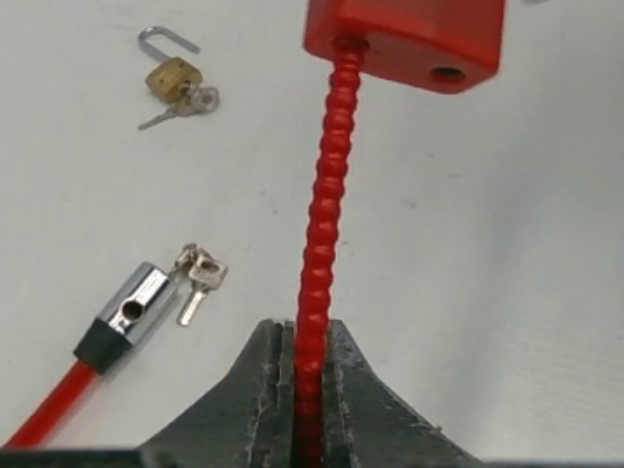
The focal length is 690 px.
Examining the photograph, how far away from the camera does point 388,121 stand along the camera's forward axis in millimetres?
417

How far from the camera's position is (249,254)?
1.249 feet

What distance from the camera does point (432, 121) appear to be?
41.0cm

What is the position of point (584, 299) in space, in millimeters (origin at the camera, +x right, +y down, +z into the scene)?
(130, 31, 325)

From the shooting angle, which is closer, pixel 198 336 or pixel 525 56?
pixel 198 336

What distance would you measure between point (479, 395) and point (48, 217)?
11.11 inches

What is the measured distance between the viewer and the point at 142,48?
505 millimetres

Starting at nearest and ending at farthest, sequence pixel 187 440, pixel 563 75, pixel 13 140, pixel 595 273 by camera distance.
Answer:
1. pixel 187 440
2. pixel 595 273
3. pixel 563 75
4. pixel 13 140

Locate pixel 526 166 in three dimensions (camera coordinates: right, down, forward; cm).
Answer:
(11.8, -3.7, 37.6)

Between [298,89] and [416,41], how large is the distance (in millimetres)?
341

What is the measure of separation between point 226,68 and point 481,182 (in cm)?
20.0

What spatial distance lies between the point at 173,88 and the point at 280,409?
39.0 centimetres

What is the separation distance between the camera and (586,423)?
0.29 m

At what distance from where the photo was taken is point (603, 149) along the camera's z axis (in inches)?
14.70

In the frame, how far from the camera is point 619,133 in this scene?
37.7cm

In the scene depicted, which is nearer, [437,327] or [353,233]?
[437,327]

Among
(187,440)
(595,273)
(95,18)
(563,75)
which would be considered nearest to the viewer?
(187,440)

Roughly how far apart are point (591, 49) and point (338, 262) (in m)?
0.21

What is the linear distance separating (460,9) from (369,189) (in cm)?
27.5

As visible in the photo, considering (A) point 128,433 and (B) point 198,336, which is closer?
(A) point 128,433

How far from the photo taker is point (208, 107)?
45.2 centimetres

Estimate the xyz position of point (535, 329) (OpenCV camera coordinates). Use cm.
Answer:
(10.5, 4.5, 32.2)

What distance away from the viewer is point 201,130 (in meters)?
0.44
